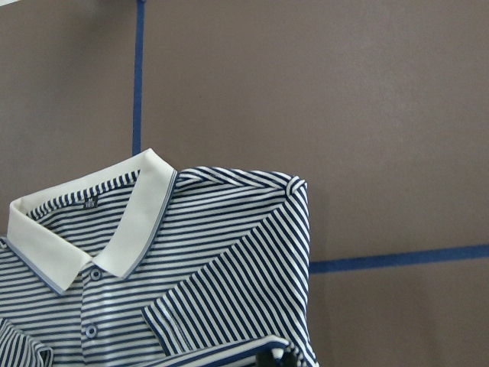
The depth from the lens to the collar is 13.6 inches.
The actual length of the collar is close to 6.3 inches.
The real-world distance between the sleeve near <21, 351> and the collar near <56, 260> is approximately 3.3 inches.
